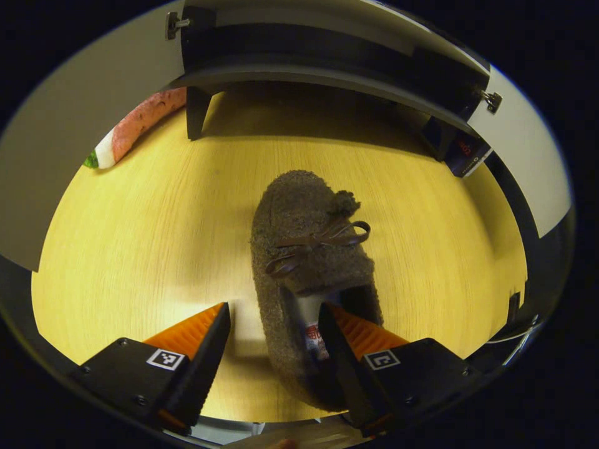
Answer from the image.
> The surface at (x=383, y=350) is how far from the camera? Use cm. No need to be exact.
Maybe 8 cm.
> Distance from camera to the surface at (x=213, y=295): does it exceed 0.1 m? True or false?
true
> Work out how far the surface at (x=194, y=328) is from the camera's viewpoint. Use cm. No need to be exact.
Looks like 9 cm.
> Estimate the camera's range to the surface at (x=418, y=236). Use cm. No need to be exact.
I'd estimate 21 cm.
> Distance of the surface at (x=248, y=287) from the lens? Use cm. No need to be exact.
It's roughly 15 cm from the lens.
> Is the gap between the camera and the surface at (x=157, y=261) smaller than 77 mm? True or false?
false
